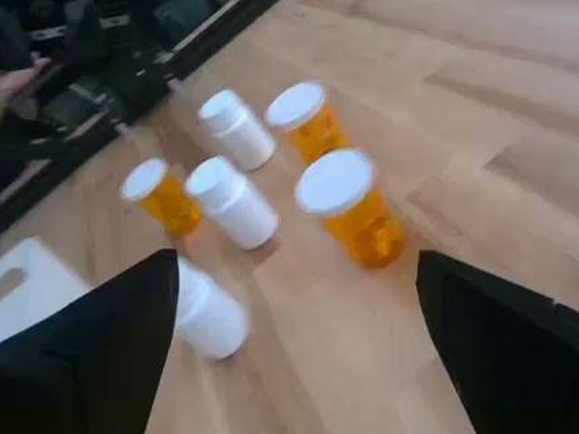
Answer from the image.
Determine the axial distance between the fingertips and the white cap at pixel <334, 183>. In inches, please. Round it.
Estimated 5 in.
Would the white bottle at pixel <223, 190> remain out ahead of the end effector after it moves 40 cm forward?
No
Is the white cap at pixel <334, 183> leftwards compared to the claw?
No
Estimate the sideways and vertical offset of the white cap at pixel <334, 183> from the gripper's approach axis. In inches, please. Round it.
Shift 1 in right and 1 in down.
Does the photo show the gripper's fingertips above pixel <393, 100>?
No.
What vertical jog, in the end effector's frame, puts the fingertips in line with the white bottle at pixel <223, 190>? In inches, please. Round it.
Go 2 in down.
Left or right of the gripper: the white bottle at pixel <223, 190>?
Left, as far as I can tell.
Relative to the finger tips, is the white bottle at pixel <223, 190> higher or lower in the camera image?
The white bottle at pixel <223, 190> is higher in the camera image.
